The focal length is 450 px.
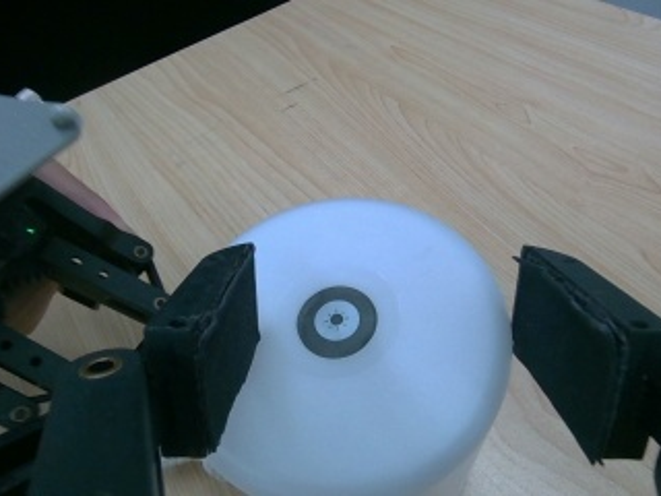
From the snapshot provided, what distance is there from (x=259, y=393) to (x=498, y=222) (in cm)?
20.7

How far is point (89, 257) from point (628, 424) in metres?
0.169

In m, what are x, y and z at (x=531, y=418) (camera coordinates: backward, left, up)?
(-0.197, -0.090, -0.076)

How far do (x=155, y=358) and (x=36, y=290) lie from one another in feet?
0.446

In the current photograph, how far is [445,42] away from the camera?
399 millimetres

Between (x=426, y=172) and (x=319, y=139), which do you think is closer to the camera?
(x=426, y=172)

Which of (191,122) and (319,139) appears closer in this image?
(319,139)

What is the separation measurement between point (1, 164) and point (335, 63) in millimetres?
335

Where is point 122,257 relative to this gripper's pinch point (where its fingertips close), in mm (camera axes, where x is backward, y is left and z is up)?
(-63, 93, 3)

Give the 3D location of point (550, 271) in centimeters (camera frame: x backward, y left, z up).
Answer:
(-8.7, -4.3, -0.5)

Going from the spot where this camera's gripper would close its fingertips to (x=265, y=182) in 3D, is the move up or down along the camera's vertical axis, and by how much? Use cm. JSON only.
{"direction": "up", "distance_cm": 5.2}

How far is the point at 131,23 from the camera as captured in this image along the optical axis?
2.100 ft

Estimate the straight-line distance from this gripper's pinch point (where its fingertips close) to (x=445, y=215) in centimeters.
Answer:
17.7

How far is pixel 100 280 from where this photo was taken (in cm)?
16.7

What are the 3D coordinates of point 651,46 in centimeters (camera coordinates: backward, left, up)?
(-35.1, -26.1, 16.4)

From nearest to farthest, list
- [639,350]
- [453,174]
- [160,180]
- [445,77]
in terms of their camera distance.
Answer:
[639,350] < [453,174] < [160,180] < [445,77]

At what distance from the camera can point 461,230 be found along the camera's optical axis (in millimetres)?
267

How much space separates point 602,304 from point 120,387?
74 millimetres

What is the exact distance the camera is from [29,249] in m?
0.156

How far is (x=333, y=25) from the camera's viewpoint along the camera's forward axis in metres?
0.447

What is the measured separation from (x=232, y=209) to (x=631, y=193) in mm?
253

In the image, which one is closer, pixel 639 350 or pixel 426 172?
pixel 639 350

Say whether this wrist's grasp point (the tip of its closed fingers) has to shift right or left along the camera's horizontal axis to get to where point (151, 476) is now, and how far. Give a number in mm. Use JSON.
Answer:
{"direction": "left", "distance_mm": 32}

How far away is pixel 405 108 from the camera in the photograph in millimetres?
349

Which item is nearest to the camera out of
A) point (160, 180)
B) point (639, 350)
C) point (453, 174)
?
point (639, 350)

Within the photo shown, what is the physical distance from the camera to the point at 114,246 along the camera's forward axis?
0.173 metres

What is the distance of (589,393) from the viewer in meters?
0.073
